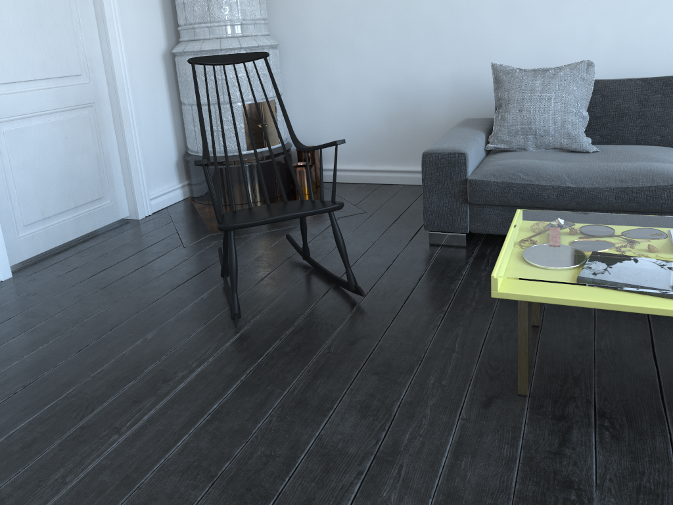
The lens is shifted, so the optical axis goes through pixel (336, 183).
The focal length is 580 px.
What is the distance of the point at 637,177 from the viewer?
2.48 m

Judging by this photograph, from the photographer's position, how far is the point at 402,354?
6.35 feet

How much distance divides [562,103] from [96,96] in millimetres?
2649

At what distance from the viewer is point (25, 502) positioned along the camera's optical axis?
1.42 meters

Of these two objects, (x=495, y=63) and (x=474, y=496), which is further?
(x=495, y=63)

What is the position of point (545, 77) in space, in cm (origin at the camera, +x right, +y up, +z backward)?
(109, 55, -302)

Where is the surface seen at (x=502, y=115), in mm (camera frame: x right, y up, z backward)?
(879, 361, -3067)

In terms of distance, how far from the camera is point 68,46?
3.27m

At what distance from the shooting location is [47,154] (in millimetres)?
3172

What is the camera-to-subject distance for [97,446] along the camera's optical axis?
5.24ft

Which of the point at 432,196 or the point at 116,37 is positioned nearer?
the point at 432,196

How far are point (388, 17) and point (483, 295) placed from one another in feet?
7.18

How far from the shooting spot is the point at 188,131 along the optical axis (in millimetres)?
3945

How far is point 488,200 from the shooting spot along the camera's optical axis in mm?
2683

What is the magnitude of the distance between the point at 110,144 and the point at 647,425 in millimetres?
3156

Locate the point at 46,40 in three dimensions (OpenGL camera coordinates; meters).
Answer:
(-1.57, 0.78, -3.15)

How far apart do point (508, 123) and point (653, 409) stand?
1727 mm

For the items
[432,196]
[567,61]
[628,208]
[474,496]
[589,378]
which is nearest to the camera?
[474,496]

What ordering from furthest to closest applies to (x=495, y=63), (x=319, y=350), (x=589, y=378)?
(x=495, y=63)
(x=319, y=350)
(x=589, y=378)

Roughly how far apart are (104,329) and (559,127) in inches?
90.7

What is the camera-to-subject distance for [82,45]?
3.37 m

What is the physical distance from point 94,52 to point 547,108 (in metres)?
2.60

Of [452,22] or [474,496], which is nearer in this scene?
[474,496]
